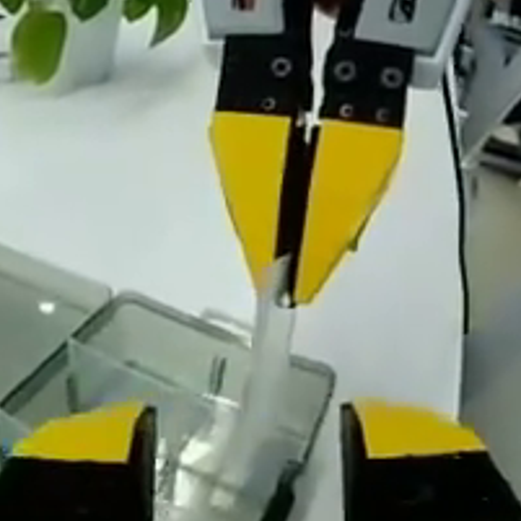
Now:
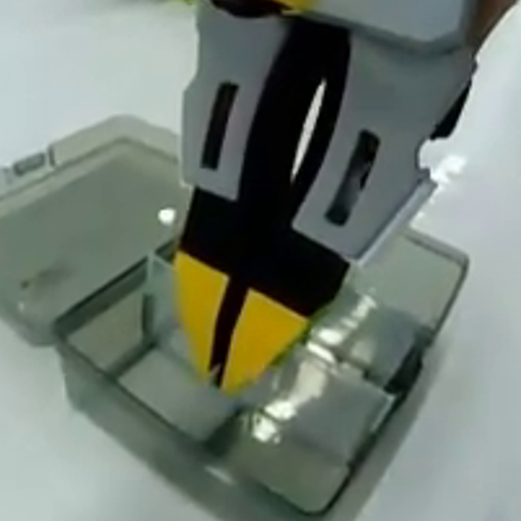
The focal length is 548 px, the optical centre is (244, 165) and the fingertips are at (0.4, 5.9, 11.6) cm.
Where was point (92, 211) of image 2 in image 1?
out of view
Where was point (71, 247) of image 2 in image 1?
out of view
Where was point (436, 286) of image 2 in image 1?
[304, 404]
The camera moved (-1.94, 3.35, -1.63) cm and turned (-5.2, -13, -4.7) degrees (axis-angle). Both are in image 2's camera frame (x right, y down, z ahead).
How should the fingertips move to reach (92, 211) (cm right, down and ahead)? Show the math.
Match in image 1: out of view, so can't triangulate
Estimated depth ~ 27.5 cm
Right of the camera ~ -7.9 cm
Down from the camera ~ 2.4 cm
Offset = (right, down, depth) - fingertips = (-7.9, 2.4, 27.5) - (0.4, 5.9, 11.6) = (-8.3, -3.5, 15.9) cm
Is that point where the fingertips would close? no
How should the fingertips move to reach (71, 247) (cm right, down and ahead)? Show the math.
Match in image 1: out of view, so can't triangulate
Estimated depth ~ 24.7 cm
Right of the camera ~ -8.1 cm
Down from the camera ~ 3.9 cm
Offset = (right, down, depth) - fingertips = (-8.1, 3.9, 24.7) - (0.4, 5.9, 11.6) = (-8.5, -2.0, 13.1) cm
Is that point where the fingertips would close? no
